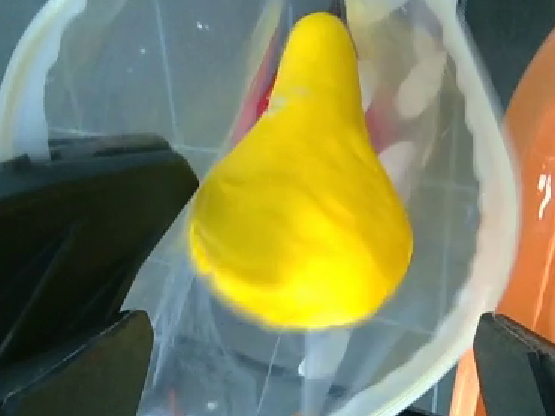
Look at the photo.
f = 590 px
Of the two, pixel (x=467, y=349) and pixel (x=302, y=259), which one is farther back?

Pixel (x=467, y=349)

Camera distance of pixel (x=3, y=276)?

Around 120 millimeters

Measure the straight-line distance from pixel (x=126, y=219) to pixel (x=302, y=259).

Around 44 millimeters

